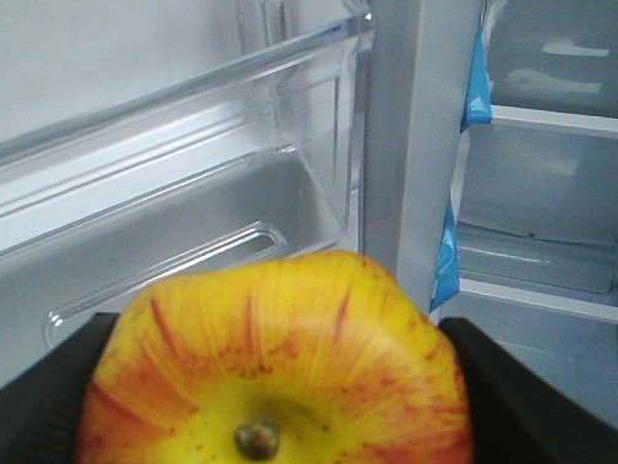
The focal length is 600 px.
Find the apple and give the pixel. (274, 404)
